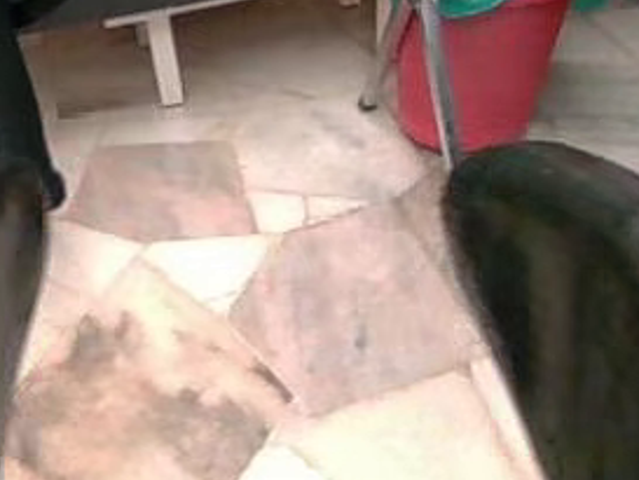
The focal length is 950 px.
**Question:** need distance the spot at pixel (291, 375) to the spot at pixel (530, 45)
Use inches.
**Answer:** 19.5

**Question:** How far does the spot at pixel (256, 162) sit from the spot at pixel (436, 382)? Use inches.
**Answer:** 16.8

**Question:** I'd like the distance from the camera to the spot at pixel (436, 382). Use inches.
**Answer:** 39.4

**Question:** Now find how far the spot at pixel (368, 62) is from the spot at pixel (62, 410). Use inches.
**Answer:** 29.1

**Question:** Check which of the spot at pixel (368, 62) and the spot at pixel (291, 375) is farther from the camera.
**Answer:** spot at pixel (368, 62)

